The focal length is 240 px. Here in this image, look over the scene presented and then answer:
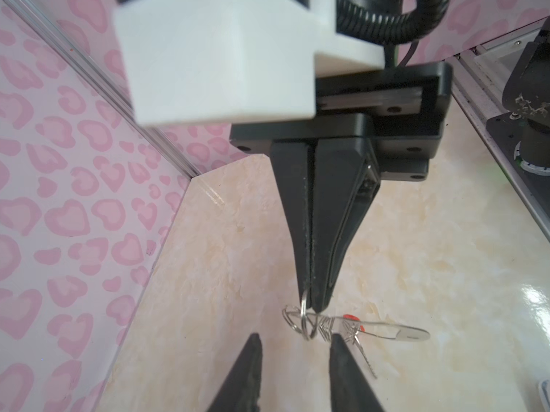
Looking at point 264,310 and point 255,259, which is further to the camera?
point 255,259

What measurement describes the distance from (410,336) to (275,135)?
0.929 feet

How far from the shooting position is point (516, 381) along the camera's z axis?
211mm

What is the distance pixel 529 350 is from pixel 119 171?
781mm

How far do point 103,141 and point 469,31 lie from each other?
2.772 ft

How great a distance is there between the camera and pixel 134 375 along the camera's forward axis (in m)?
0.451

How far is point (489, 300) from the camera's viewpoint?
25.3 cm

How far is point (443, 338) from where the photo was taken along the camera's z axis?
25.7cm

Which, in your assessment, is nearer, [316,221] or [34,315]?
[316,221]

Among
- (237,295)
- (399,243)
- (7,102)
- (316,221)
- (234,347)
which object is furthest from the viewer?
(7,102)

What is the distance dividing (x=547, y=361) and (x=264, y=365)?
0.309 m

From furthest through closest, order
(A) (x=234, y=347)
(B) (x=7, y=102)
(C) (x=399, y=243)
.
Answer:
(B) (x=7, y=102), (A) (x=234, y=347), (C) (x=399, y=243)

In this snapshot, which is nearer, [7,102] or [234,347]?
[234,347]

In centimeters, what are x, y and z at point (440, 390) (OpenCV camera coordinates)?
(17.0, 17.6, 23.5)

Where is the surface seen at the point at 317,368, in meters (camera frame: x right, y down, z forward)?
(0.055, 0.193, 0.305)

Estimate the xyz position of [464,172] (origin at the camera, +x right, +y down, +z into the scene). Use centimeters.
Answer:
(29.0, -4.7, 35.0)

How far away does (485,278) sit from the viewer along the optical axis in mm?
266

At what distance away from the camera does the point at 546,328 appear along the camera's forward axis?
0.720 feet

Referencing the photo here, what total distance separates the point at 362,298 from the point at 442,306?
0.094 meters

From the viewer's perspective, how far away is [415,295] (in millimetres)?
293

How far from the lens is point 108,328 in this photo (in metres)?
0.533

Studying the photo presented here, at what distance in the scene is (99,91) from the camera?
62.8 centimetres

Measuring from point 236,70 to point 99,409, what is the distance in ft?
2.015
